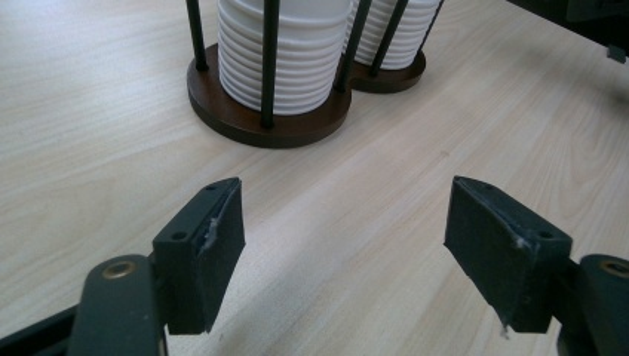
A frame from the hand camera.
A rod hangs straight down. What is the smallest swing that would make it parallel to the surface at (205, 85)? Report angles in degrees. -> 88
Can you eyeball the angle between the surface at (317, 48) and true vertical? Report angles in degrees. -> 4
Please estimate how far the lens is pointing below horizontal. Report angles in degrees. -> 49
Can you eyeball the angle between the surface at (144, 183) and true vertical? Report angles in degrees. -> 90
